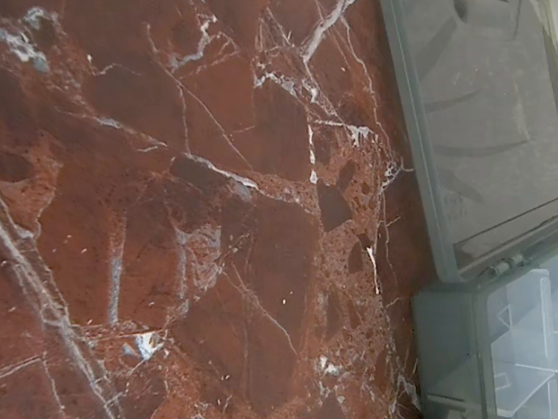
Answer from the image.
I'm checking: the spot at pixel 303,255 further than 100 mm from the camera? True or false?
true
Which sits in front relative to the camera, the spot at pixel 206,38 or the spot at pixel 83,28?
the spot at pixel 83,28
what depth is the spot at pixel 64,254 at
about 184 mm
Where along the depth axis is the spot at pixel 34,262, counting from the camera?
about 177 mm
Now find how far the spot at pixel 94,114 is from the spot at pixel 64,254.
about 48 mm
